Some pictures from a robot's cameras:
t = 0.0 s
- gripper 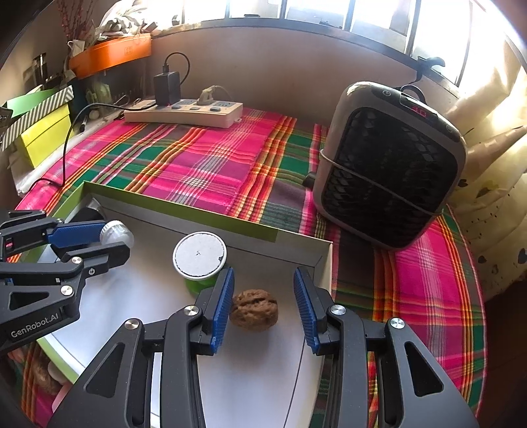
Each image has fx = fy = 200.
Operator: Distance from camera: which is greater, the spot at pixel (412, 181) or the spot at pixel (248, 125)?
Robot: The spot at pixel (248, 125).
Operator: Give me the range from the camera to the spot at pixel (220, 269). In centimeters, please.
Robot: Approx. 11.3 centimeters.
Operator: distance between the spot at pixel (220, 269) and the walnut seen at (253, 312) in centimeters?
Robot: Approx. 3.2 centimeters.
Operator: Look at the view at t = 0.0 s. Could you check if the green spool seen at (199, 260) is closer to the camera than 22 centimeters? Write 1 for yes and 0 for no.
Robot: 1
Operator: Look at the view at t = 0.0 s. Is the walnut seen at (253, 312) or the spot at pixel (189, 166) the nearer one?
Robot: The walnut seen at (253, 312).
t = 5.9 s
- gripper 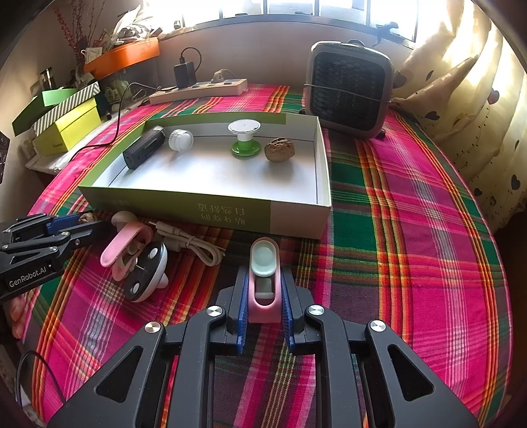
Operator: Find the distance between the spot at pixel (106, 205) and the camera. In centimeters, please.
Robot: Approx. 16.0 centimeters.
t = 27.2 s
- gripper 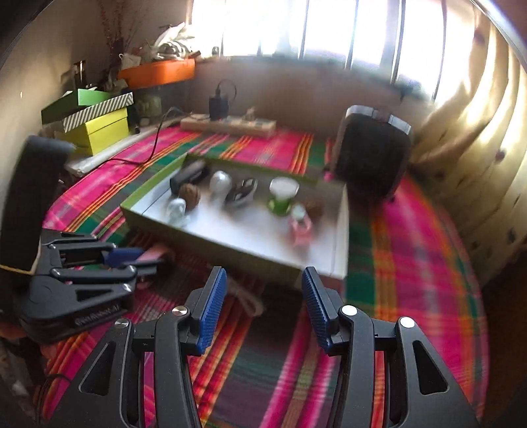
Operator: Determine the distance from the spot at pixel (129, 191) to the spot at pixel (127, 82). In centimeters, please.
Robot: Approx. 51.6 centimeters.
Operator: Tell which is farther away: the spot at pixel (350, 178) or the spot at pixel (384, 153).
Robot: The spot at pixel (350, 178).
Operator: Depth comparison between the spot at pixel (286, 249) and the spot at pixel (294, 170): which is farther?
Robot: The spot at pixel (294, 170).
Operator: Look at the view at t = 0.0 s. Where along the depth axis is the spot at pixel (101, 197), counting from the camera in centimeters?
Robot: Approx. 15.7 centimeters.
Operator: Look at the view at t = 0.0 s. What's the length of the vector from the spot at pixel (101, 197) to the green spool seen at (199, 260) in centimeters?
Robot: Approx. 14.2 centimeters.
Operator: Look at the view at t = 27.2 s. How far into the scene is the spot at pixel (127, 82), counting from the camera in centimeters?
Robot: Approx. 44.9 centimeters.
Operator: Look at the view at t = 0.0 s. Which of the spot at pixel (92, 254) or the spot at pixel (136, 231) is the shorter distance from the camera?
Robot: The spot at pixel (92, 254).
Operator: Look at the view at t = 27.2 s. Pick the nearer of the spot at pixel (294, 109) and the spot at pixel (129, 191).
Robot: The spot at pixel (129, 191).
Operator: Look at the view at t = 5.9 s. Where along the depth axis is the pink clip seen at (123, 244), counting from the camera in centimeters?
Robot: Approx. 11.9 centimeters.
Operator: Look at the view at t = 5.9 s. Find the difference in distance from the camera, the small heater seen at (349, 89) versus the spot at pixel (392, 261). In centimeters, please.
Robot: Approx. 6.9 centimeters.
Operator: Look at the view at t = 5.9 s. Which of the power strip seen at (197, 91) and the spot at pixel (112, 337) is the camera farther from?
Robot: The power strip seen at (197, 91).
